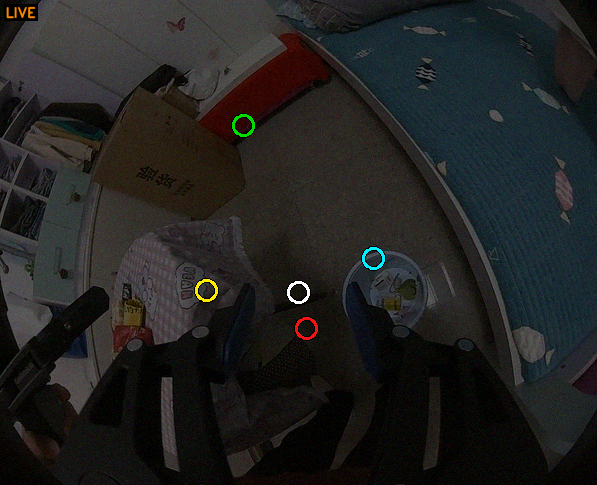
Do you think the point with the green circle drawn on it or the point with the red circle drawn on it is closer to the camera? the point with the red circle drawn on it
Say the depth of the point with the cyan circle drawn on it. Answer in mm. roughly 640 mm
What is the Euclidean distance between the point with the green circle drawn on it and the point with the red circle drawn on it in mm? roughly 1207 mm
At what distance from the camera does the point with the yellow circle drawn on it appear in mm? roughly 338 mm
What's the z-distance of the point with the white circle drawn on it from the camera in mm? roughly 1002 mm
